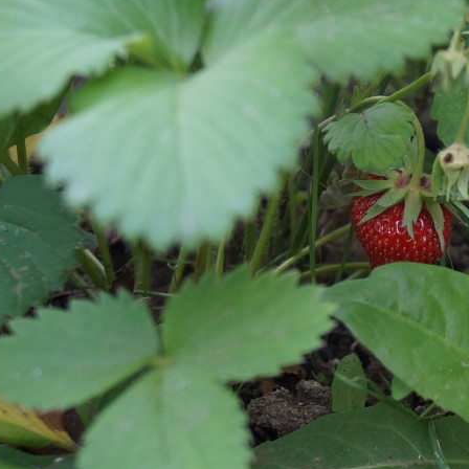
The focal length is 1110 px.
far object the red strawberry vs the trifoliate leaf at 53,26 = The red strawberry
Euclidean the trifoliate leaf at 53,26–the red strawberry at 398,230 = 114 millimetres
